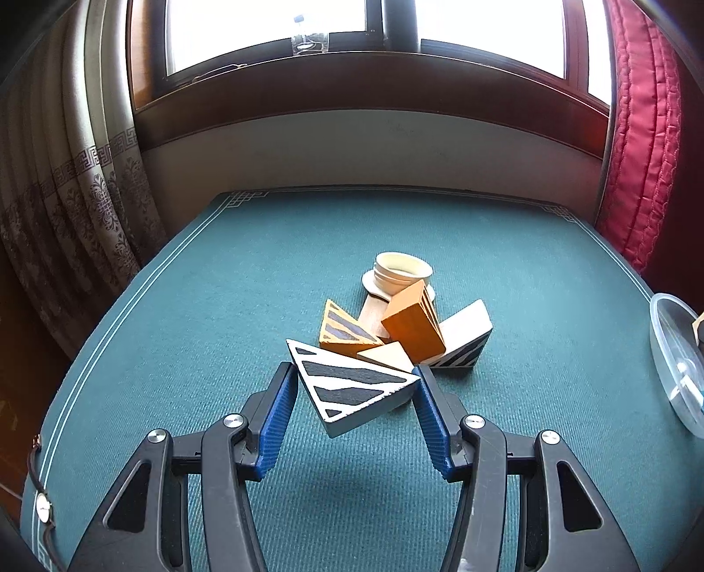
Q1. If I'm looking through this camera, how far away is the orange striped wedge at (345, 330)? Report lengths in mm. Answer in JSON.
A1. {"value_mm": 173}

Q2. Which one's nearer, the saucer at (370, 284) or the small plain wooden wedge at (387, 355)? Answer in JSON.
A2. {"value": "small plain wooden wedge"}

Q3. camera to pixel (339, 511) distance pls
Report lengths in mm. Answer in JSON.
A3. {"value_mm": 112}

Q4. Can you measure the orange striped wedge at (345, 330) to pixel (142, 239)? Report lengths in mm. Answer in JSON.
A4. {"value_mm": 647}

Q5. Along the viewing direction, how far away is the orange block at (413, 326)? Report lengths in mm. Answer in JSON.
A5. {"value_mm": 172}

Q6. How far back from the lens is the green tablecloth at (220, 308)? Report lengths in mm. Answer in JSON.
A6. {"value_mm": 237}

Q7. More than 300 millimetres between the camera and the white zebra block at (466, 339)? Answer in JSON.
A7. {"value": false}

